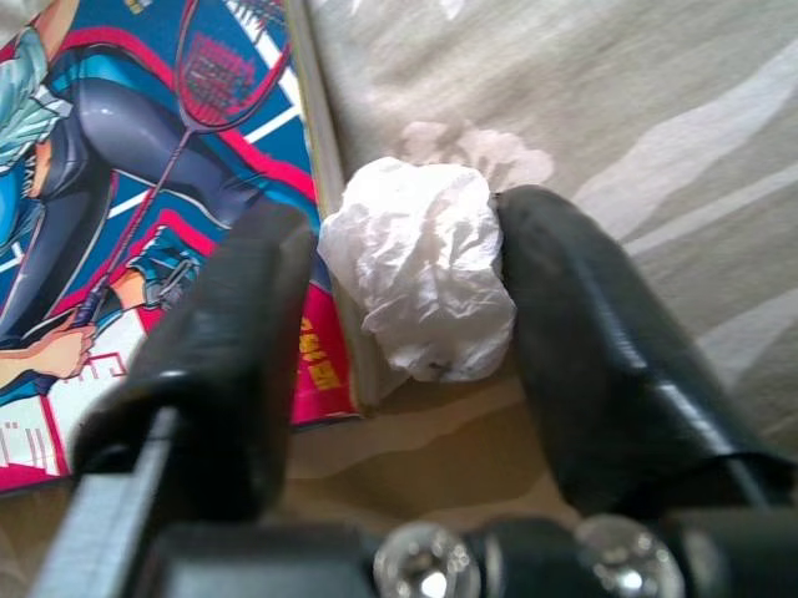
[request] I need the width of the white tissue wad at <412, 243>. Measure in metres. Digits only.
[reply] 0.033
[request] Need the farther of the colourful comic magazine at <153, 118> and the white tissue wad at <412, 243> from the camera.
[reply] colourful comic magazine
